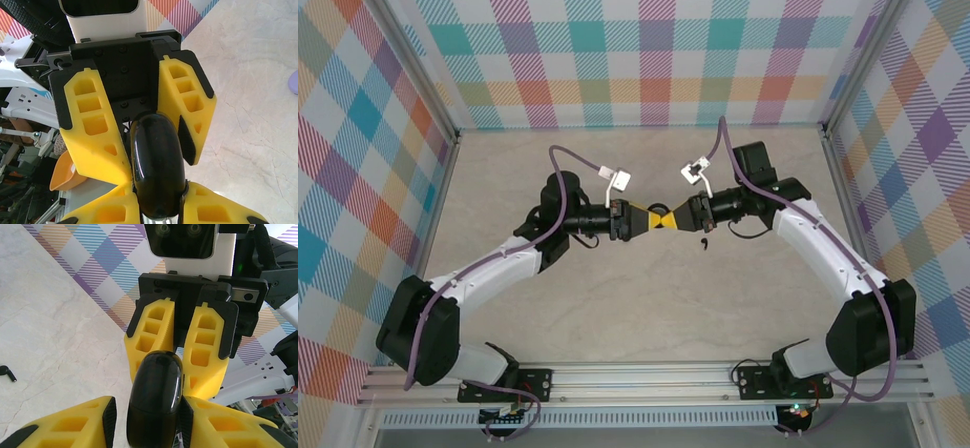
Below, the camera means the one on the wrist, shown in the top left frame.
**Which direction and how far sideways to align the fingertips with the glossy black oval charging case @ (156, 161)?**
2 millimeters to the left

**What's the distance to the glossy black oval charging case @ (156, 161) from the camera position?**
72 millimeters

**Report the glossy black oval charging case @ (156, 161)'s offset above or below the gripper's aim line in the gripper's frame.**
27 millimeters up

